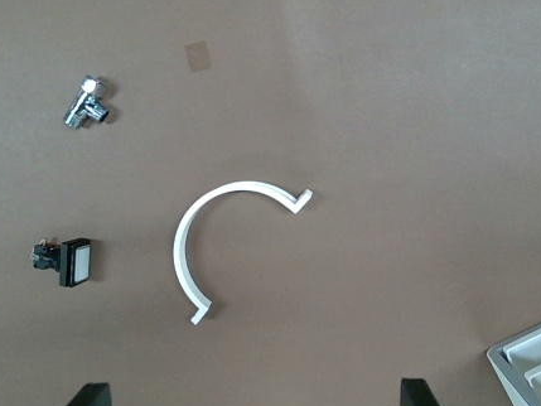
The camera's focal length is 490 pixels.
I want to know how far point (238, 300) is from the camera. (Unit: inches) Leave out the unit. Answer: 22.5
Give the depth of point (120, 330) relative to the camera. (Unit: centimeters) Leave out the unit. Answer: 58.7
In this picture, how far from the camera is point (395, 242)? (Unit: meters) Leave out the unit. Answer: 0.547
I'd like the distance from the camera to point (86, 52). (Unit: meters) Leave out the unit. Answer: 0.542
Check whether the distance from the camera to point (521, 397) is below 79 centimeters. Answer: Yes
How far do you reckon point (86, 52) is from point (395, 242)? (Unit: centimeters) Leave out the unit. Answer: 40.2
